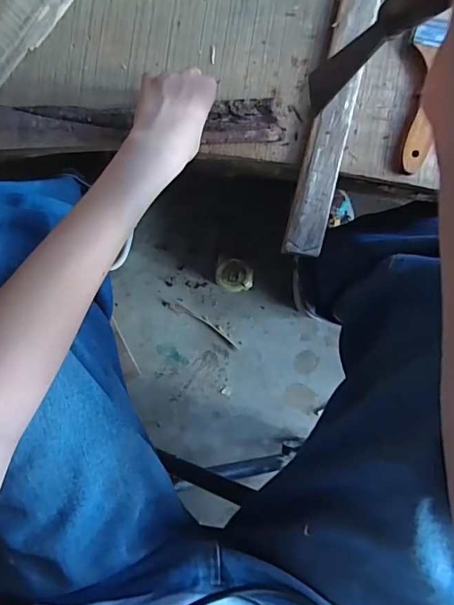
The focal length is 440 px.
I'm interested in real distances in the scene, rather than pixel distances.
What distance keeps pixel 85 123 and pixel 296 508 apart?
417 millimetres

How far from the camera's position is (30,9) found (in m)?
0.41

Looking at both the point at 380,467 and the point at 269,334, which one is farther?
the point at 269,334

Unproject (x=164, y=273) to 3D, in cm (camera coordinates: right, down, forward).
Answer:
(-12.4, -5.7, 80.0)

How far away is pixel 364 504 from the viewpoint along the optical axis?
0.38 metres

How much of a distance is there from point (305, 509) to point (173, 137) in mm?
329

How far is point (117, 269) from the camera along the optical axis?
78.1cm

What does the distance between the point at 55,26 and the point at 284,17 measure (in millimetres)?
248

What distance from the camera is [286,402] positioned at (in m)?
0.84

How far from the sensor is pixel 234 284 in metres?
0.78

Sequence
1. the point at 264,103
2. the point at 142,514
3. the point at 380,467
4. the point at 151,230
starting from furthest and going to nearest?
the point at 151,230
the point at 264,103
the point at 142,514
the point at 380,467

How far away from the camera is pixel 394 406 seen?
0.38 metres

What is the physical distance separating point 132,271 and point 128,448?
0.45 m

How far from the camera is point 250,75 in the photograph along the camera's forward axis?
18.49 inches

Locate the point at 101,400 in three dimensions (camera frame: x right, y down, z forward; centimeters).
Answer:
(-11.0, 8.1, 36.1)

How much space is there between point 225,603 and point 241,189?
607 mm

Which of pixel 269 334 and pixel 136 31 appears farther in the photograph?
pixel 269 334

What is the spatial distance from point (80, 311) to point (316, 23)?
40.0 cm

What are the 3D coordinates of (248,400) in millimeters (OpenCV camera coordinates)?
(25, 173, 838)

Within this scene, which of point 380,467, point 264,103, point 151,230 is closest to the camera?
point 380,467

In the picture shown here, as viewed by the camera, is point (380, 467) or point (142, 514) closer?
point (380, 467)

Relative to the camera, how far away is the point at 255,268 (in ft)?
2.70

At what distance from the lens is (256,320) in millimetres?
833
